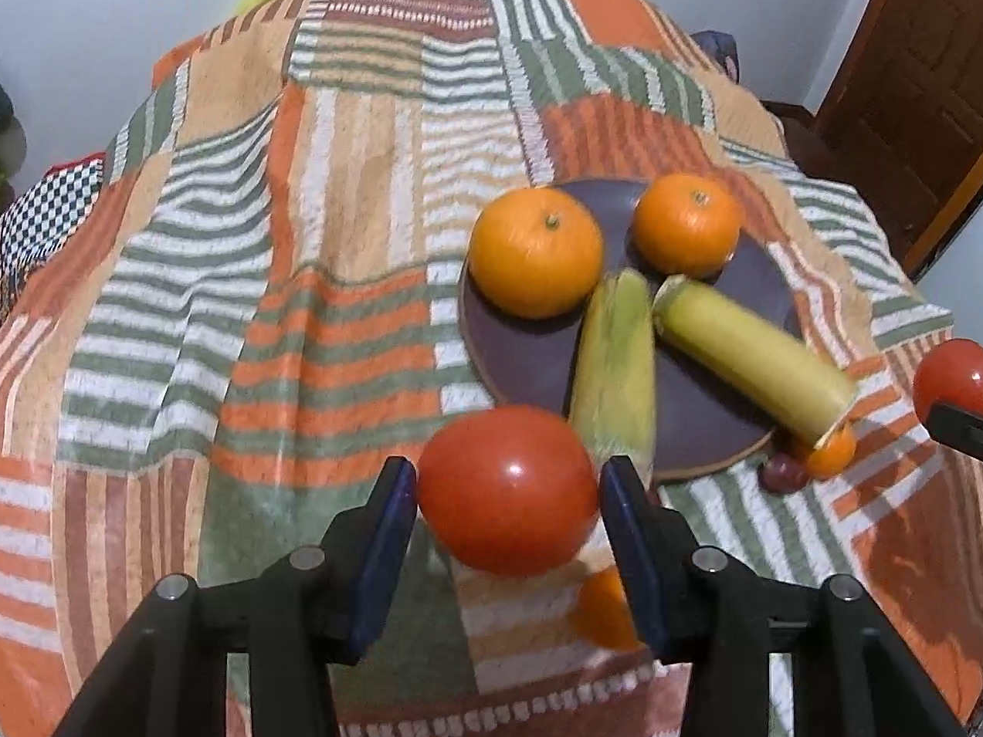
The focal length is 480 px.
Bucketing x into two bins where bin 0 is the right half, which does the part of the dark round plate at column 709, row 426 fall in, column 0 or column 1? Column 0
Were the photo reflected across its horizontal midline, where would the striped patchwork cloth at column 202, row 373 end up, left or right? Left
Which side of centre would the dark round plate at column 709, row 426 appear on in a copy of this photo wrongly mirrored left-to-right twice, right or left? Right
